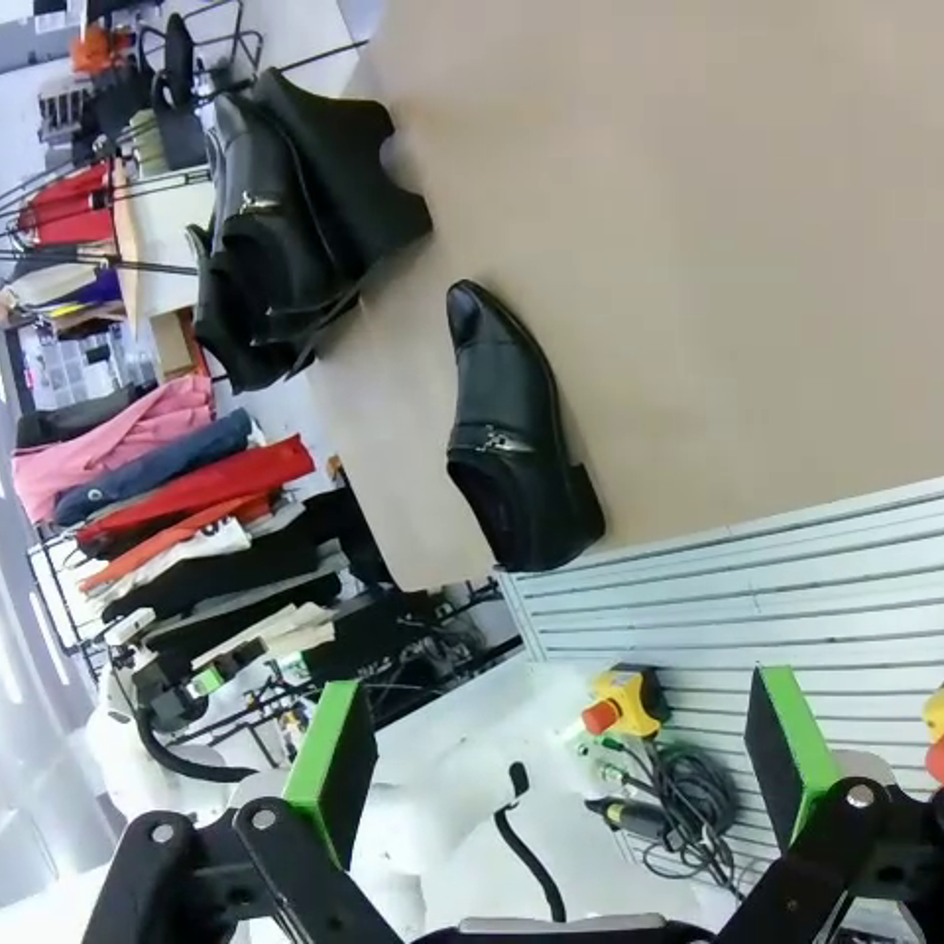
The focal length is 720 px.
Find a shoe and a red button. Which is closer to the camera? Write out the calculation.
Shoe: at (537, 510), depth ~ 59.5 cm
Red button: at (602, 716), depth ~ 86.9 cm
Comparison: 59.5 < 86.9
Answer: shoe
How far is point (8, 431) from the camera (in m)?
4.979
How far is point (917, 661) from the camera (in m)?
0.572
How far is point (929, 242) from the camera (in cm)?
32.7
